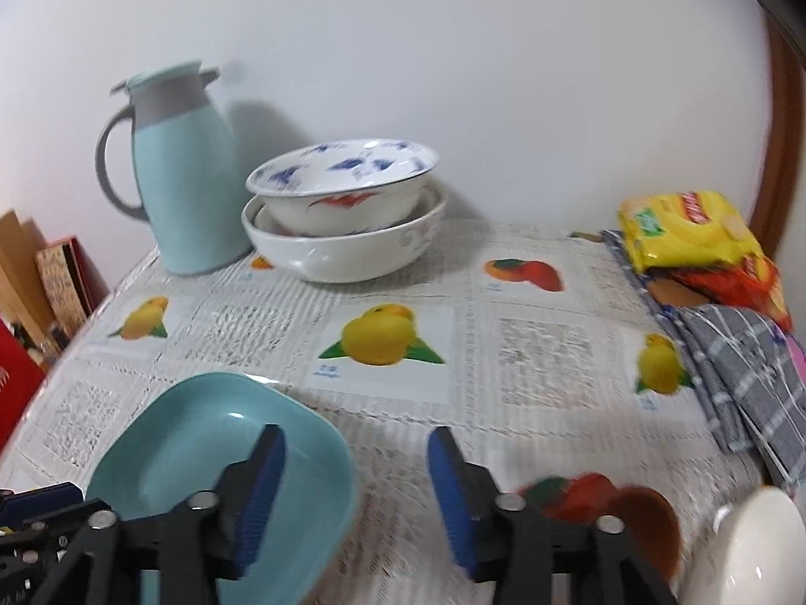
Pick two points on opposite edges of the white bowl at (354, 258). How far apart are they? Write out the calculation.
Actual size ≈ 15.9 cm
Edge pixels: (253, 243), (439, 228)
Size in the image = sqrt((439 - 253)^2 + (243 - 228)^2) = 187 px
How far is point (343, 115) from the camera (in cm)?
35.3
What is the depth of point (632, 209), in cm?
29.1
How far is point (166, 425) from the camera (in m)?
0.195
